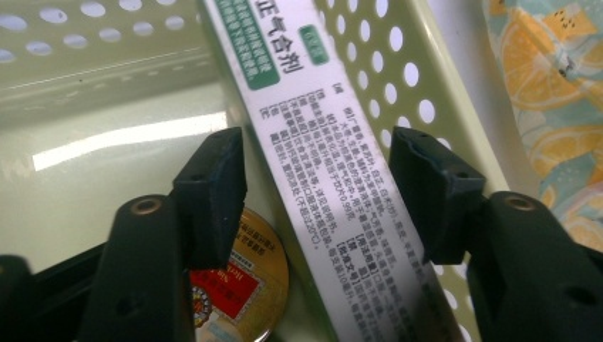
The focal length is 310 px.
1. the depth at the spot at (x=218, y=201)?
Maybe 0.081 m.
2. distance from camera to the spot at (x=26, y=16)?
Roughly 0.122 m from the viewpoint.
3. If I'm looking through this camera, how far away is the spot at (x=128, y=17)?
That's 0.138 m.
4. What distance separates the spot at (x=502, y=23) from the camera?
Approximately 0.181 m.
